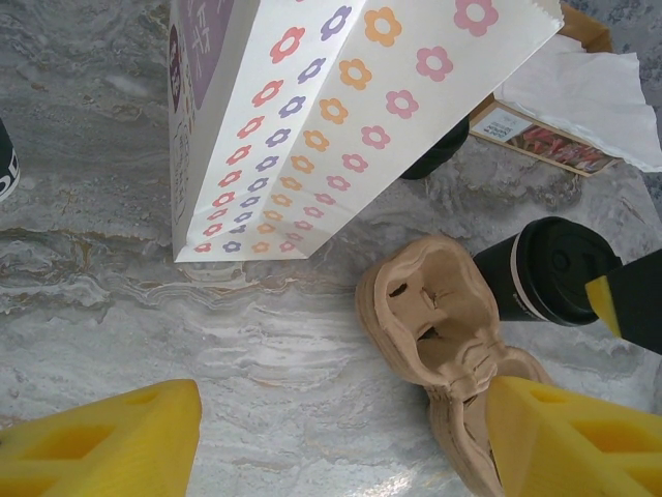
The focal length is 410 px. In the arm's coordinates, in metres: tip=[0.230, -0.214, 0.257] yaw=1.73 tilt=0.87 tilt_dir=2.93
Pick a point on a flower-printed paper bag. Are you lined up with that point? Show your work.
Flower-printed paper bag: at (306, 103)
Spot straight below the gripper: (215, 397)
Error right in the picture ≈ 0.005 m
Error up in the picture ≈ 0.125 m
Picture right, in the arm's axes = (cos(yaw), sin(yaw)) = (cos(1.73), sin(1.73)) = (-0.159, 0.987)
Picture up, in the arm's axes = (-sin(yaw), cos(yaw)) = (-0.987, -0.159)
Move = error right × picture right + error up × picture up = 0.005 × (-0.159, 0.987) + 0.125 × (-0.987, -0.159) = (-0.124, -0.015) m
Goal = tip + move = (0.230, -0.214) + (-0.124, -0.015) = (0.106, -0.229) m
Distance to move = √((-0.124)² + (-0.015)²) = 0.125 m
Lined up (within 0.02 m)? 0.125 ≥ 0.02, so no
